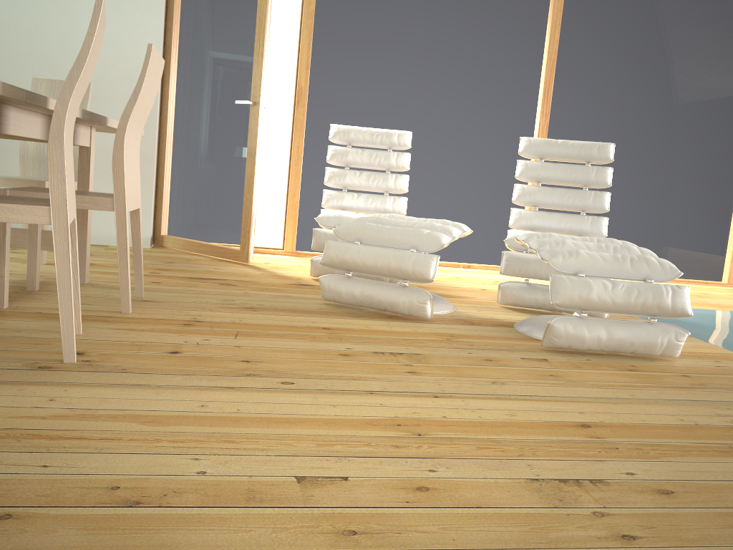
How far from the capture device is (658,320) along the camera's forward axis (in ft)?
11.2

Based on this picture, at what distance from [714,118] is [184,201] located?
168 inches

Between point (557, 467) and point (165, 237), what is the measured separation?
360cm

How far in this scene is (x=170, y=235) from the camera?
4.43m

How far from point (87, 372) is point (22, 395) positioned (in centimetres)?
22

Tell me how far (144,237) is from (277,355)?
8.77 feet

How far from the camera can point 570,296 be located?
240cm

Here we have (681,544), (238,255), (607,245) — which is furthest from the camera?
(238,255)

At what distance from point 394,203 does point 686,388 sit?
94.3 inches

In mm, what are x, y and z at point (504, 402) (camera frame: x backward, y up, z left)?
(-1801, -417, -391)

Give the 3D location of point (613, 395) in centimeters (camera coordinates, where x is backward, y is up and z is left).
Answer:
(-197, -43, -77)

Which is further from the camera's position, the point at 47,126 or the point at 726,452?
the point at 47,126

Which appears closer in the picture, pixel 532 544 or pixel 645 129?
pixel 532 544

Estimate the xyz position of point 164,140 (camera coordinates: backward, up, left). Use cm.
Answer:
(-440, 80, 140)

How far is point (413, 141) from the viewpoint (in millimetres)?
4789

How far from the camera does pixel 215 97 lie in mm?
4124

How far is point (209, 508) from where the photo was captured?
1090 millimetres

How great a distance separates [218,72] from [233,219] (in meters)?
0.95

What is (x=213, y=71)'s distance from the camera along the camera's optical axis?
4.12 meters

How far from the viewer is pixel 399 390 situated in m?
1.82

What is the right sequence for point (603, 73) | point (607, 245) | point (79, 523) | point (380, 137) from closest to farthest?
point (79, 523), point (607, 245), point (380, 137), point (603, 73)

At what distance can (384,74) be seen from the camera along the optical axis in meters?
4.69

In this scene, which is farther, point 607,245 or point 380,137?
point 380,137
